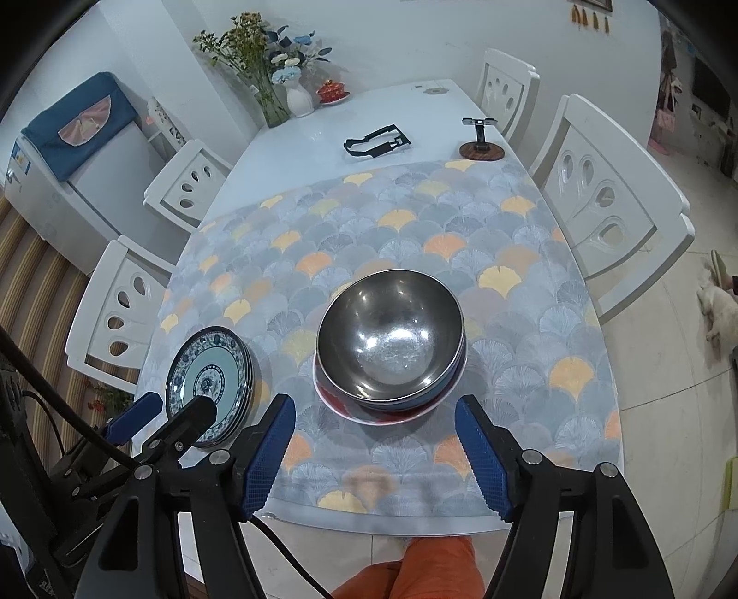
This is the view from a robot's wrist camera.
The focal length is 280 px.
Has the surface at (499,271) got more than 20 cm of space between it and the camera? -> yes
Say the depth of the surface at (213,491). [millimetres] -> 61 mm
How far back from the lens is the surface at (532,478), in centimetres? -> 6.4 cm
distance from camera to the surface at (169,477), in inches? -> 2.6 in
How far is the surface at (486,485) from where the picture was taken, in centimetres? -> 7.7 cm
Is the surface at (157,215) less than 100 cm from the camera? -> yes
